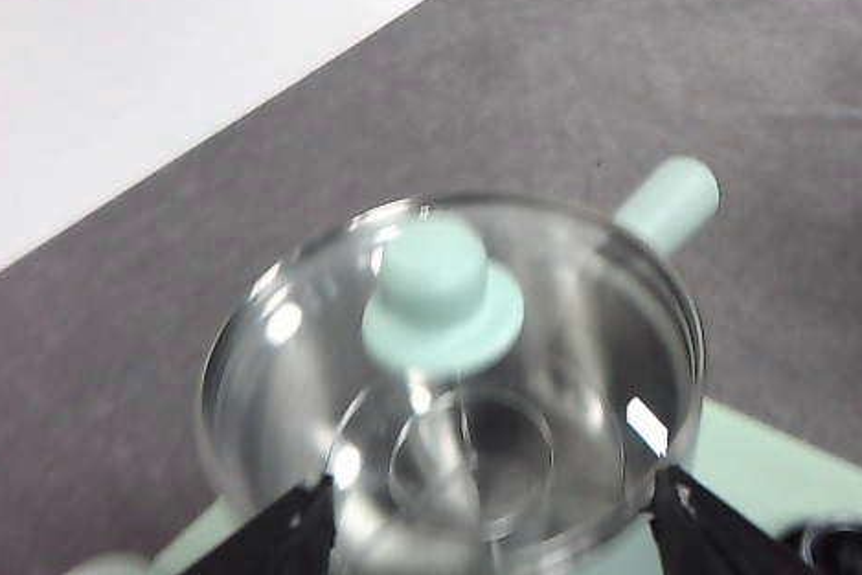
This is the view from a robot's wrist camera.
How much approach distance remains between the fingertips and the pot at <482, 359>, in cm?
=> 11.4
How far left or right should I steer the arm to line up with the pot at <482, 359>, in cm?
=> 0.4 to the left
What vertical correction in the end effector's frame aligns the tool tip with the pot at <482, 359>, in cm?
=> 3.0 down
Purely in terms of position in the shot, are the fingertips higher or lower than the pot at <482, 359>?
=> lower
